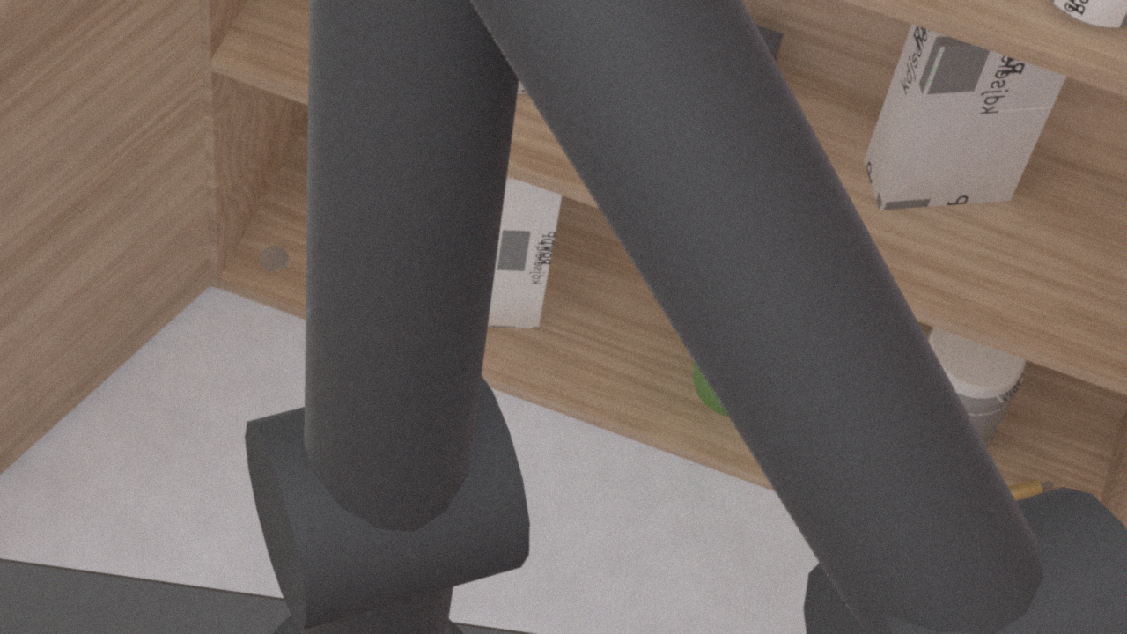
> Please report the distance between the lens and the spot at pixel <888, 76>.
Roughly 1.53 m from the viewpoint.
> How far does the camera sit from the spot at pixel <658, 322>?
Maybe 1.73 m.
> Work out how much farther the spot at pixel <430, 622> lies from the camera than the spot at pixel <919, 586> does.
Roughly 0.16 m farther from the camera.
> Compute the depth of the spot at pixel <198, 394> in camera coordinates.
That's 1.67 m.
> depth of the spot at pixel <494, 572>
Roughly 0.59 m.
